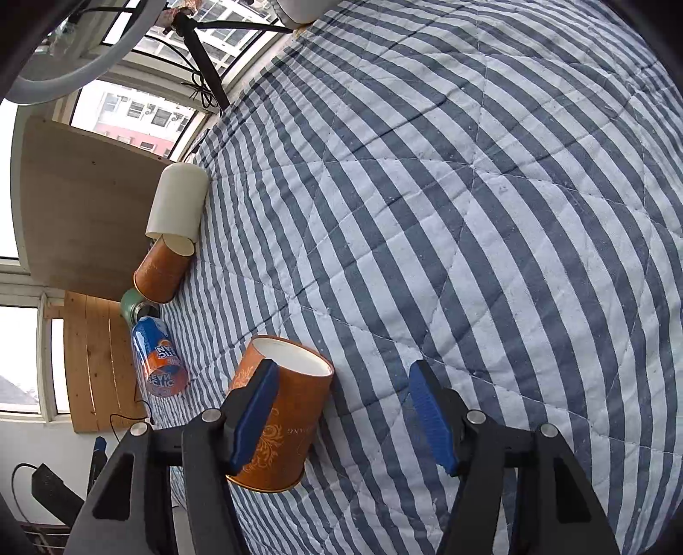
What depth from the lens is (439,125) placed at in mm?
125

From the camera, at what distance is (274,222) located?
20.3 cm

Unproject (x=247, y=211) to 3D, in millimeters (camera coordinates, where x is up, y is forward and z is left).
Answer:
(78, 227, 89)

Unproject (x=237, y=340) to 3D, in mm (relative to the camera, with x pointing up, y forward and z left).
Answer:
(-42, 228, 98)

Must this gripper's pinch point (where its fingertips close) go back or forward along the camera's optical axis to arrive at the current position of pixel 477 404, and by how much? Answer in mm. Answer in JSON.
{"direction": "back", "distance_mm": 19}

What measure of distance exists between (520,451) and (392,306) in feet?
0.32

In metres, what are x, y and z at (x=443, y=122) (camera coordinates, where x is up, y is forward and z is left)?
(0.103, 0.124, -0.060)

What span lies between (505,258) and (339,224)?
0.10 metres

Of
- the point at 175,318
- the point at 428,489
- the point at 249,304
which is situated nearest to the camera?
the point at 428,489

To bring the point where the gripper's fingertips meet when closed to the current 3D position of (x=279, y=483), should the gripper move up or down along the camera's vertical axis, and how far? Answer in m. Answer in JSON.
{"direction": "down", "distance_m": 0.073}

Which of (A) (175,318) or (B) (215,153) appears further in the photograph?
(A) (175,318)

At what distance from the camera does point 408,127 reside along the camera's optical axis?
0.448 feet

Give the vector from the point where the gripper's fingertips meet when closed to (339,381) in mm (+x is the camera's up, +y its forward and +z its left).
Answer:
(-18, 30, 3)

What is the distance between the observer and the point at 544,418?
0.288ft

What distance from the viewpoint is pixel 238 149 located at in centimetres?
25.8

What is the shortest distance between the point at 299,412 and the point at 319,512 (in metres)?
0.12

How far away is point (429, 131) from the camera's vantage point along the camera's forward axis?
0.13m

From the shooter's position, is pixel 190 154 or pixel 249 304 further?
pixel 190 154

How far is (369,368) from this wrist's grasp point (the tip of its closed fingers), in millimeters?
25

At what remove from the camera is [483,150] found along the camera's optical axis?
0.11m

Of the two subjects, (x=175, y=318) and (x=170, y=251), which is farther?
(x=175, y=318)

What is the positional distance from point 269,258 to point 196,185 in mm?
181

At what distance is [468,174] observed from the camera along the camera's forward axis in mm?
117

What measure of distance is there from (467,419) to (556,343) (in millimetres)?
62

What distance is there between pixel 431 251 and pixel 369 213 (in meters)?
0.05

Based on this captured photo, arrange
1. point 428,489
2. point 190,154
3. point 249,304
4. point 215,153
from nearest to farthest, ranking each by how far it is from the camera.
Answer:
point 428,489, point 249,304, point 215,153, point 190,154

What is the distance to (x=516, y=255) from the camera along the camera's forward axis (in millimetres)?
104
